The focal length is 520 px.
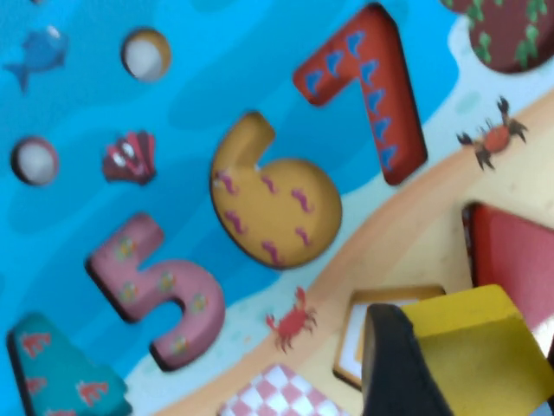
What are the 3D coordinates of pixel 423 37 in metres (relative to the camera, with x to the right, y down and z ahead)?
(0.035, -0.043, 0.130)

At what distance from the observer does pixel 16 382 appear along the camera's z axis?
0.143 metres

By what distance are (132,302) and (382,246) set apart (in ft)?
0.220

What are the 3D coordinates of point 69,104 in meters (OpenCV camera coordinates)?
(-0.052, -0.027, 0.133)

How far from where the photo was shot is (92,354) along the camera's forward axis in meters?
0.142

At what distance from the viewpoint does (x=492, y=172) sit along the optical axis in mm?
133

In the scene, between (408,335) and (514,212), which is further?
(514,212)

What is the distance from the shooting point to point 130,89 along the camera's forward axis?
0.132 m

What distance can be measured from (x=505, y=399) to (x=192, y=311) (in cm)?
7.7

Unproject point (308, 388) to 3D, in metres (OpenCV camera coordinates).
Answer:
(0.008, 0.049, 0.146)

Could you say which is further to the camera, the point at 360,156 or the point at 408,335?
the point at 360,156

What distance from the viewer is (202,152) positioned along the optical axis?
13.4 cm

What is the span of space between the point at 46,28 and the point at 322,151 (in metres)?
0.074

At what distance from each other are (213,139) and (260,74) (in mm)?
20

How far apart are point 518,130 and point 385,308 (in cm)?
5.9

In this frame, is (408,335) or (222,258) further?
(222,258)

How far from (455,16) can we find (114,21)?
83 millimetres

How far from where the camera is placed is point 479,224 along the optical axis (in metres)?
0.132

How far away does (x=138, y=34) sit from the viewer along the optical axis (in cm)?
13.0

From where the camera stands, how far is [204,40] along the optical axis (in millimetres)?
130

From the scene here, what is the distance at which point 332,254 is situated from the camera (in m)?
0.137
